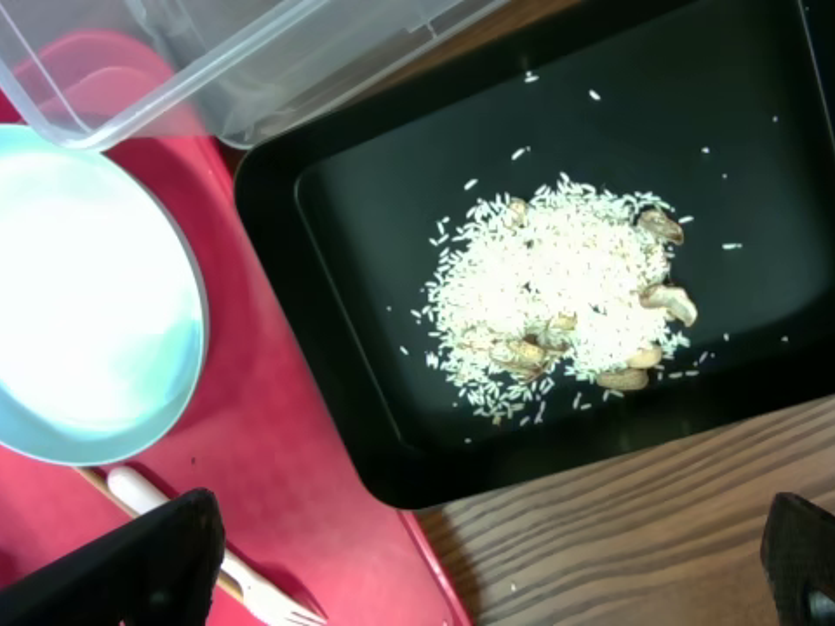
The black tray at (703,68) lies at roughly 0.248 m from the camera.
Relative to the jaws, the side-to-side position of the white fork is 0.214 m left.
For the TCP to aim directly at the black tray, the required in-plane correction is 0.092 m right and 0.066 m up.
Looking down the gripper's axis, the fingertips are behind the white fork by 0.185 m.
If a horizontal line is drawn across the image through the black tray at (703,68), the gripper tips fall below it.
